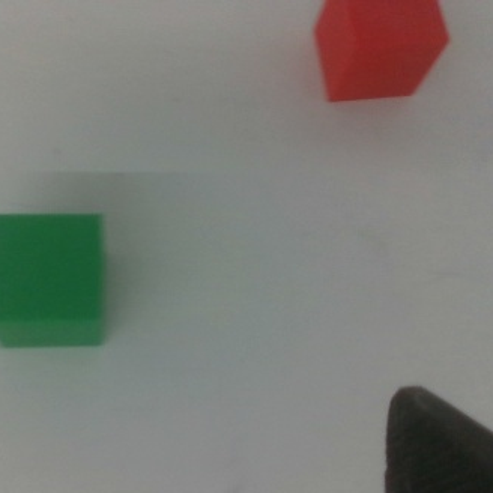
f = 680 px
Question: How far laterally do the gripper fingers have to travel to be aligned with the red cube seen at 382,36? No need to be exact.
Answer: 11 cm to the right

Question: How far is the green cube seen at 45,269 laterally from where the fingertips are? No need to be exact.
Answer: 6 cm to the left

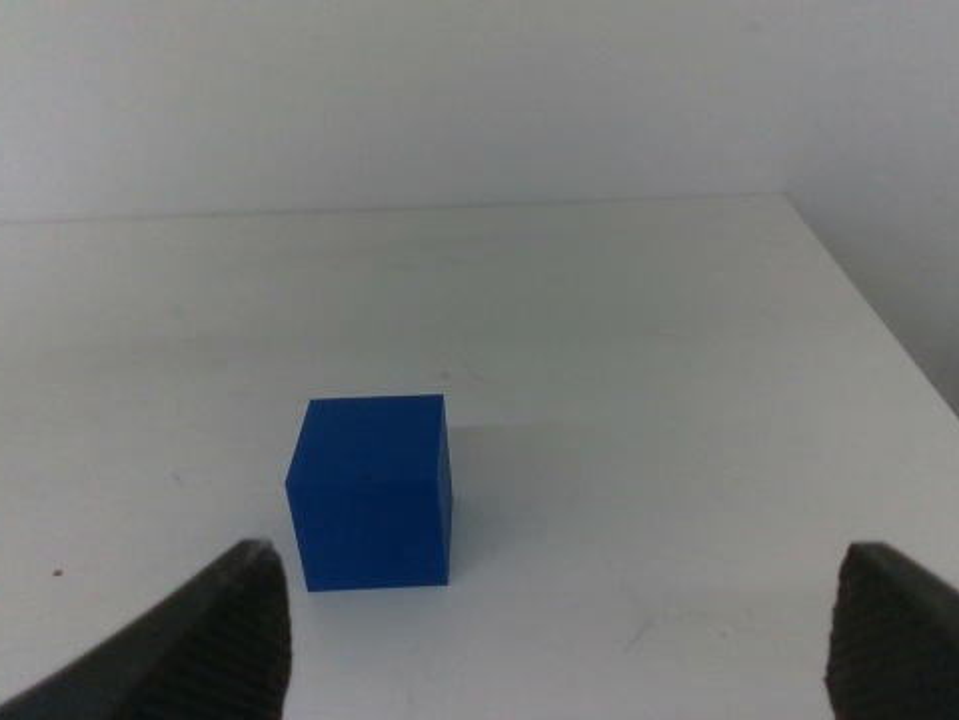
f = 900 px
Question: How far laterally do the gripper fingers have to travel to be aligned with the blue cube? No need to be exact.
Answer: 5 cm to the left

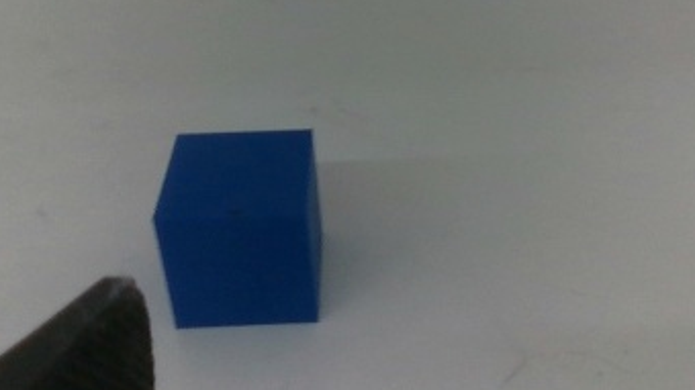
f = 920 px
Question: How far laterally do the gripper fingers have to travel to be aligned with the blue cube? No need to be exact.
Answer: 5 cm to the left

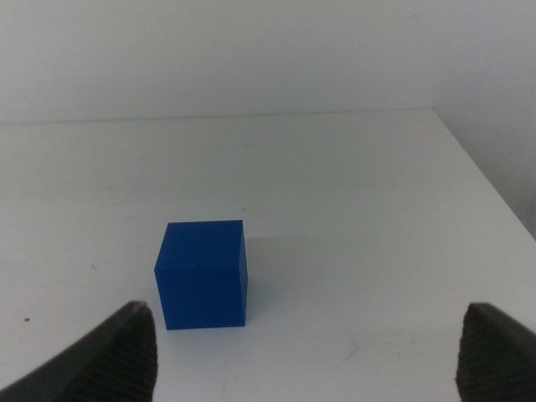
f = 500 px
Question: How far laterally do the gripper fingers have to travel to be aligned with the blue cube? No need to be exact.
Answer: 5 cm to the left

